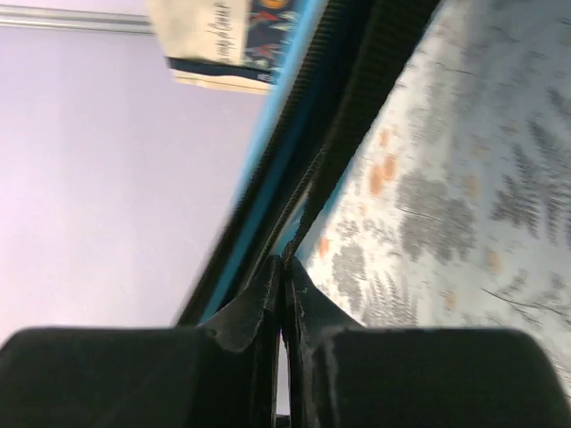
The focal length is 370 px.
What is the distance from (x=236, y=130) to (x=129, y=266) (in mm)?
388

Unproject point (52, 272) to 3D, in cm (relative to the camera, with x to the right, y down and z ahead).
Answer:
(-50.5, 12.8, 79.3)

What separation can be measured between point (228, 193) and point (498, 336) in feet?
2.730

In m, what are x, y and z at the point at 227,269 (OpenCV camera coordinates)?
(-0.022, 0.021, 0.139)

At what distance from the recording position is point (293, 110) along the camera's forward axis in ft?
0.377

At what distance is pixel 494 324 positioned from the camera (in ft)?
0.829

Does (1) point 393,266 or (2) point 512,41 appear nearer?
(2) point 512,41

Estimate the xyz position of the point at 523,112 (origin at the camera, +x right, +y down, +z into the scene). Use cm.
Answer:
(14.8, -6.3, 22.7)

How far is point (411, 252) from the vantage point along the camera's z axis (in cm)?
36.7

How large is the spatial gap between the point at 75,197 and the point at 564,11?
85.3 centimetres

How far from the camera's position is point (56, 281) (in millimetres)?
795

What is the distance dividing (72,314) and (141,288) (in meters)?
0.156

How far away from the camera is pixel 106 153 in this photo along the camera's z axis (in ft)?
2.635

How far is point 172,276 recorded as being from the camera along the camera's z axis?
83.6 centimetres

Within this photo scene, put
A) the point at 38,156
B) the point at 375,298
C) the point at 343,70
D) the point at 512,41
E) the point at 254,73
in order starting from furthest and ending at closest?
the point at 38,156 > the point at 254,73 > the point at 375,298 > the point at 512,41 > the point at 343,70

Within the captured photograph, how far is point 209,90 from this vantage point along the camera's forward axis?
835mm

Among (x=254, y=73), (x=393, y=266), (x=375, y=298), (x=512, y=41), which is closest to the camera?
(x=512, y=41)

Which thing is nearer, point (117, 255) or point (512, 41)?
point (512, 41)

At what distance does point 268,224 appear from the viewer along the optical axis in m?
0.135

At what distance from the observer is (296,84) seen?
4.36 inches

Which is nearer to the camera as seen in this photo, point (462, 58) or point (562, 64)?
point (562, 64)

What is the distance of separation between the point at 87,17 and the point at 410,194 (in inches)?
30.31

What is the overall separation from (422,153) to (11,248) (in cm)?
84.2
